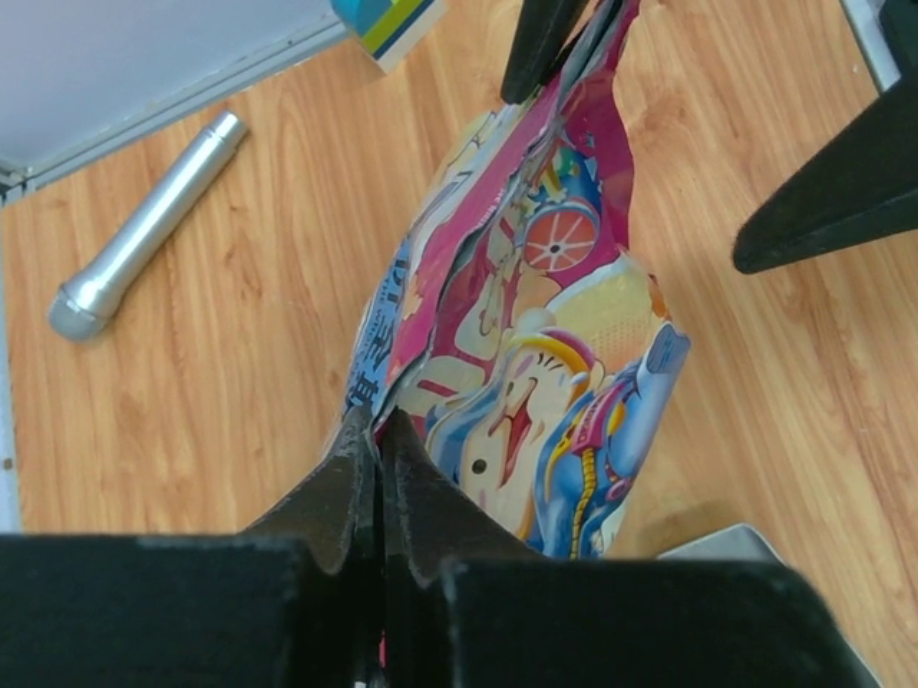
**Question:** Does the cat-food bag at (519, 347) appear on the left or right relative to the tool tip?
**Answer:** For the cat-food bag at (519, 347), it's right.

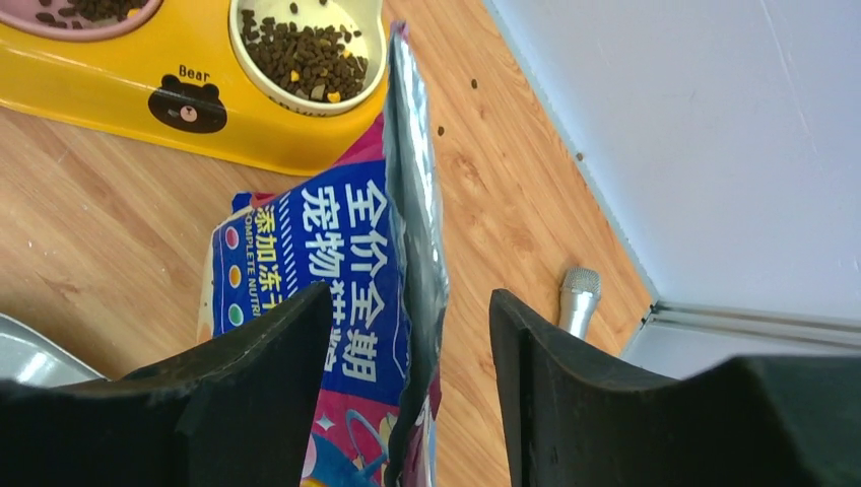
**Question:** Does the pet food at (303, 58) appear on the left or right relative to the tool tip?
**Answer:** For the pet food at (303, 58), it's left.

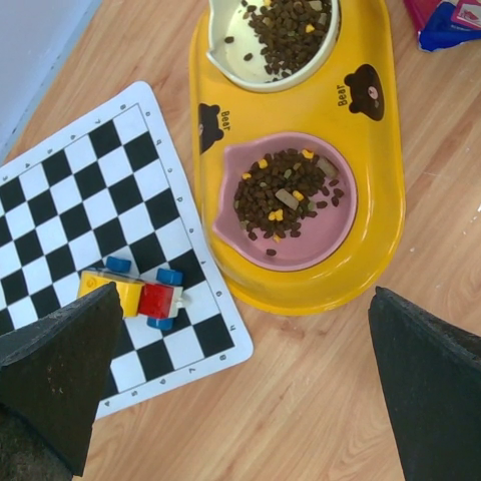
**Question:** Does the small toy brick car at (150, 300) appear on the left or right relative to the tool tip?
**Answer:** For the small toy brick car at (150, 300), it's left.

